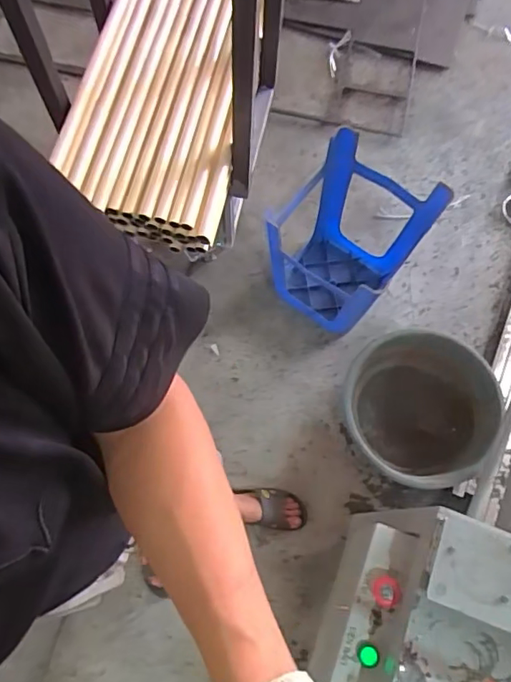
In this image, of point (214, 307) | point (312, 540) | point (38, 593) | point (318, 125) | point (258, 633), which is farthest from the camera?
point (318, 125)

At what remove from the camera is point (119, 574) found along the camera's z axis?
3.059 feet

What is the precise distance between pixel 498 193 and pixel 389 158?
1.259 ft

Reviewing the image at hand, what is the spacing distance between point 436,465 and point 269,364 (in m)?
0.527

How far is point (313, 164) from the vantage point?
1.864 metres

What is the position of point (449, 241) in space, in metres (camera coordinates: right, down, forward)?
(0.627, -0.321, 1.731)

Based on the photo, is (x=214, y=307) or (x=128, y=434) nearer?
(x=128, y=434)

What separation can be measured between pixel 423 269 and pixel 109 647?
1.386 meters

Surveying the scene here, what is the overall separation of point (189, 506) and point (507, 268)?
164.5 cm

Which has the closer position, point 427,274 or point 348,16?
point 427,274

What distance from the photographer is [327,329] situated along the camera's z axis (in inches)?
62.01

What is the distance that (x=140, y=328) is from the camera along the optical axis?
12.64 inches

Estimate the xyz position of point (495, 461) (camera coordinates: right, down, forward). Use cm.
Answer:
(61.3, 30.8, 136.3)

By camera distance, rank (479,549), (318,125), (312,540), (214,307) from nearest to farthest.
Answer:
(479,549) → (312,540) → (214,307) → (318,125)

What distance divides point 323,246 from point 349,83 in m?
0.721

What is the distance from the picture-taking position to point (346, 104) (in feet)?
6.230

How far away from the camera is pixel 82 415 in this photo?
0.292m

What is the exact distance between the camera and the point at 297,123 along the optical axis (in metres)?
1.832

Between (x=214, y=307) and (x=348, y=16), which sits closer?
(x=214, y=307)

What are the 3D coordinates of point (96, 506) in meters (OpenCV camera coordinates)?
(-0.141, 0.147, 0.472)

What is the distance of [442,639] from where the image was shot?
695 millimetres

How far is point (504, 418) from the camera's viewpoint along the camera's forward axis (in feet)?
4.478

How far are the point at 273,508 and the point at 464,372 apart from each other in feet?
2.048
